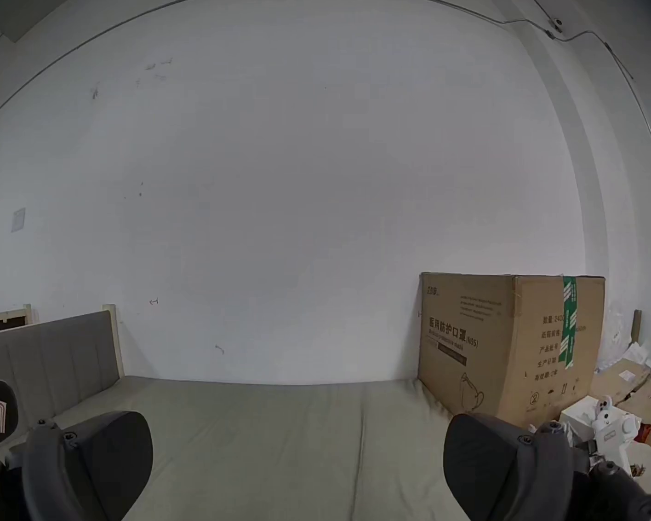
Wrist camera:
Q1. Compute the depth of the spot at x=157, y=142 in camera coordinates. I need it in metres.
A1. around 1.094m

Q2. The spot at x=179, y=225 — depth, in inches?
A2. around 42.5in

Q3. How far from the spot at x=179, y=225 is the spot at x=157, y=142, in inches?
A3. around 19.9in

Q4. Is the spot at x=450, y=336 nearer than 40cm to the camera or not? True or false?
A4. false

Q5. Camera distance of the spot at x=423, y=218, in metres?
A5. around 1.152m

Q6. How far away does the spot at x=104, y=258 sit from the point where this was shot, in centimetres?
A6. around 104.0cm

